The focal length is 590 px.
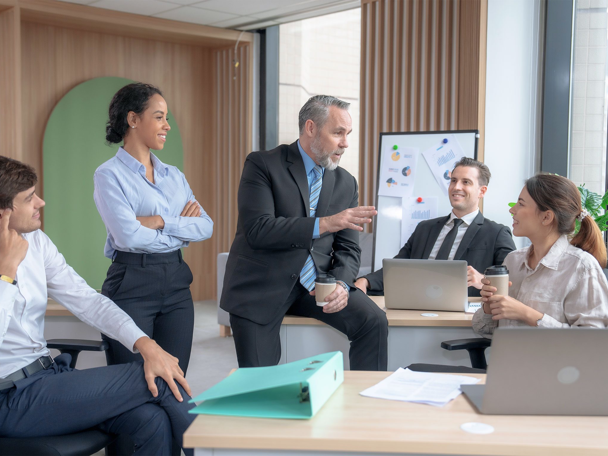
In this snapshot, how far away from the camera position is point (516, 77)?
3.96m

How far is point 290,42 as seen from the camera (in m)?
6.75

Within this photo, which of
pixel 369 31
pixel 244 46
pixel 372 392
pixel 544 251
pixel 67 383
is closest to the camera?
pixel 372 392

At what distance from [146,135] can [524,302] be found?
5.55ft

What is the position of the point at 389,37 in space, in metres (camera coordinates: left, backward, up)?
(-0.75, -5.15, 1.66)

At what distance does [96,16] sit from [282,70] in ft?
6.70

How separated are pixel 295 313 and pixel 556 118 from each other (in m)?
2.38

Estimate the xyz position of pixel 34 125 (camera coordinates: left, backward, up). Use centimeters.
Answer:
(268, -591, 101)

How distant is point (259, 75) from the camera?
6.71 m

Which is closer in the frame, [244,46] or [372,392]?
[372,392]

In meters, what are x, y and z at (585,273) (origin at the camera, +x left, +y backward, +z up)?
(-0.94, -1.94, -0.15)

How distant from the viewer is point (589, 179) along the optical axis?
3.67m

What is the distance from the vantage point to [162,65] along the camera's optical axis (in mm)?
6626

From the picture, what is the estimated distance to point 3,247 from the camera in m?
1.73

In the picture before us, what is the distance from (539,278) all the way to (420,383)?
2.82 feet

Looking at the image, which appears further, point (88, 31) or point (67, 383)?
point (88, 31)

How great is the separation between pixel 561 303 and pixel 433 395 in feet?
2.80

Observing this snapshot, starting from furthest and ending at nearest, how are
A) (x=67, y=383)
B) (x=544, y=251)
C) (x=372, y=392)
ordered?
(x=544, y=251) > (x=67, y=383) > (x=372, y=392)

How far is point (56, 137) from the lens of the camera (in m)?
5.92

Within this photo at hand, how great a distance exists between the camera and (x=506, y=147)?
3977 mm

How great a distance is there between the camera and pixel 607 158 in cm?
324

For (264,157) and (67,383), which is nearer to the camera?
(67,383)

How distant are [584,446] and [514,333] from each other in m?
0.24
